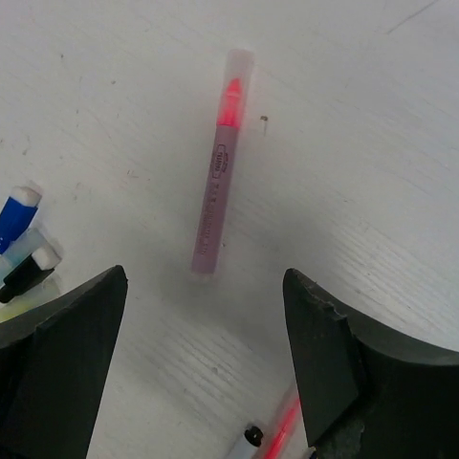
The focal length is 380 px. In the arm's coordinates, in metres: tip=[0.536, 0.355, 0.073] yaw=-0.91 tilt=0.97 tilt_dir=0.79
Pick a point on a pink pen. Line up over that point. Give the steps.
Pink pen: at (239, 67)
Going straight down, the gripper lands at: (224, 273)
Offset right in the image ≈ 0.009 m
Offset up in the image ≈ 0.108 m
Image right, in the arm's axes = (cos(yaw), sin(yaw)) = (cos(-0.91), sin(-0.91)) = (0.614, -0.790)
Image up, in the arm's axes = (-sin(yaw), cos(yaw)) = (0.790, 0.614)
Move = offset right · image right + offset up · image up = 0.009 · (0.614, -0.790) + 0.108 · (0.790, 0.614) = (0.091, 0.059) m
New position = tip + move = (0.536, 0.355) + (0.091, 0.059) = (0.627, 0.414) m
Distance to move = √(0.091² + 0.059²) = 0.108 m
Lined up before the move (within 0.02 m)? 0.108 ≥ 0.02, so no
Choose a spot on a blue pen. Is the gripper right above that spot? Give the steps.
Blue pen: at (18, 212)
Going straight down, the gripper lands at: (224, 273)
Offset right in the image ≈ -0.114 m
Offset up in the image ≈ 0.032 m
Image right, in the arm's axes = (cos(yaw), sin(yaw)) = (cos(-0.91), sin(-0.91)) = (0.614, -0.790)
Image up, in the arm's axes = (-sin(yaw), cos(yaw)) = (0.790, 0.614)
Move = offset right · image right + offset up · image up = -0.114 · (0.614, -0.790) + 0.032 · (0.790, 0.614) = (-0.045, 0.110) m
New position = tip + move = (0.536, 0.355) + (-0.045, 0.110) = (0.491, 0.465) m
Distance to move = √((-0.045)² + 0.110²) = 0.119 m
Lined up (within 0.02 m)? 0.119 ≥ 0.02, so no
